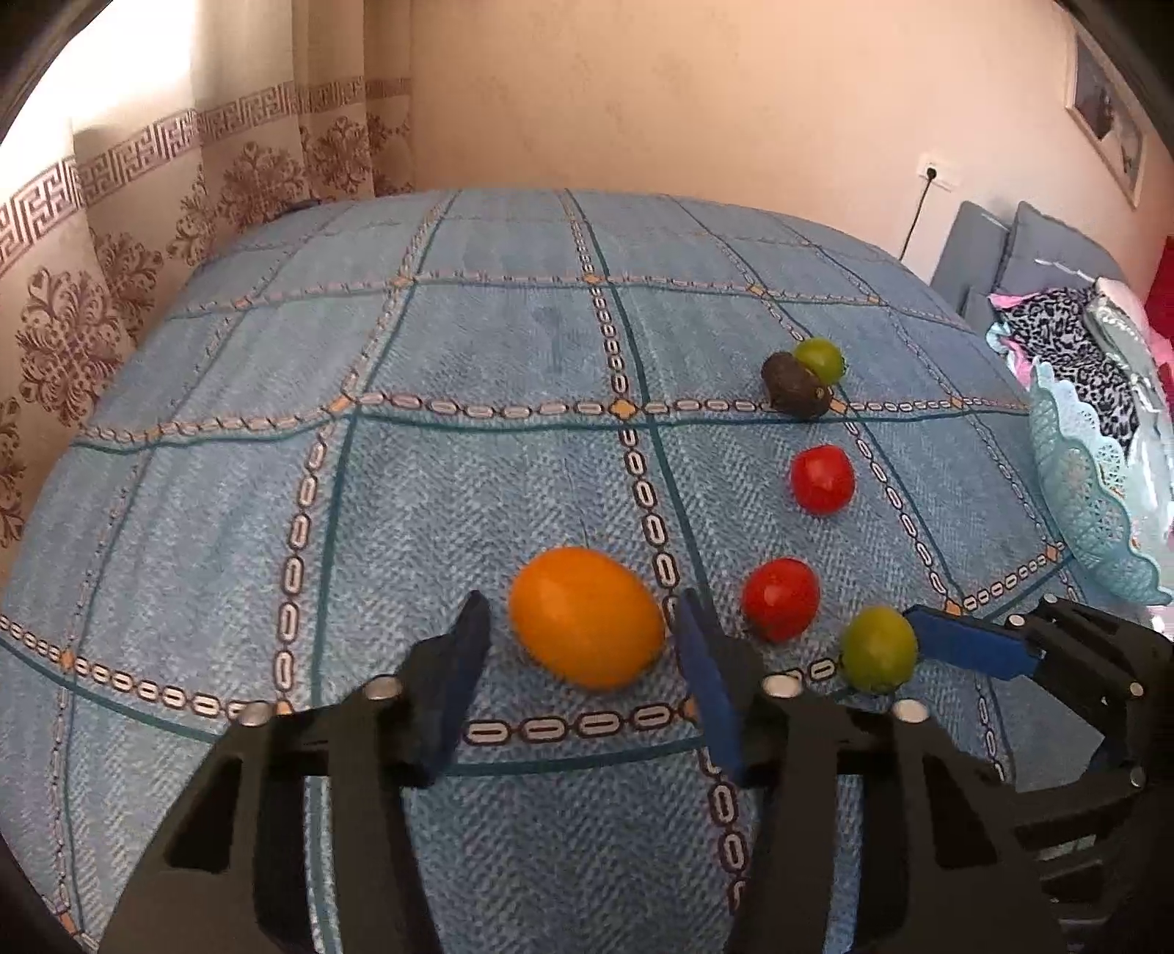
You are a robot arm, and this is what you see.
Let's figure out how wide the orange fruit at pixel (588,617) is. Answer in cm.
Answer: Around 4.2 centimetres across.
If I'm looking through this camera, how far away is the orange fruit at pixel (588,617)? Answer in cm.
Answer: About 10.7 centimetres from the camera.
